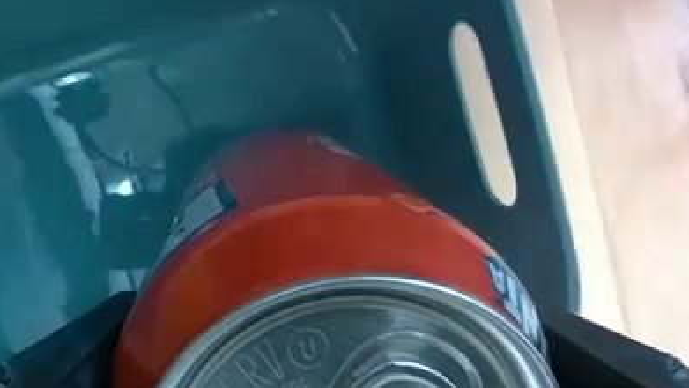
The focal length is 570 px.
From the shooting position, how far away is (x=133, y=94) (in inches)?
7.21

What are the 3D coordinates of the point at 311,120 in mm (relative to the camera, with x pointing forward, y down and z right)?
(198, -25, -12)

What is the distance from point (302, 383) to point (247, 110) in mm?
143

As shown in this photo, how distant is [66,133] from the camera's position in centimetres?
17.8

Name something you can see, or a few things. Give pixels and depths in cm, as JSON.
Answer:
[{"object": "red soda can", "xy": [314, 350], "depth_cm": 6.3}]

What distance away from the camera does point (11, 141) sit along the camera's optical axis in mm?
173

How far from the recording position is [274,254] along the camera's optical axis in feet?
0.21

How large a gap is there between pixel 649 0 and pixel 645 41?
0.048 ft

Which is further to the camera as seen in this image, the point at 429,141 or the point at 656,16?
the point at 656,16

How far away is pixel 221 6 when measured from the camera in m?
0.19

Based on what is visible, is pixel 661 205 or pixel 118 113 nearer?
pixel 118 113

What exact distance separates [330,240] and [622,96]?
197mm

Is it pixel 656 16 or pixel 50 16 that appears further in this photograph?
pixel 656 16

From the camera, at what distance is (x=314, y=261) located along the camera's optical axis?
0.209 ft

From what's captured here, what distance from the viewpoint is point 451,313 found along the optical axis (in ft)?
0.21

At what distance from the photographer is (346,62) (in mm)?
200

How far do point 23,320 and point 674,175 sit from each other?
0.24 m

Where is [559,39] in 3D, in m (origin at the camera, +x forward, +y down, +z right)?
(0.221, -0.056, 0.077)
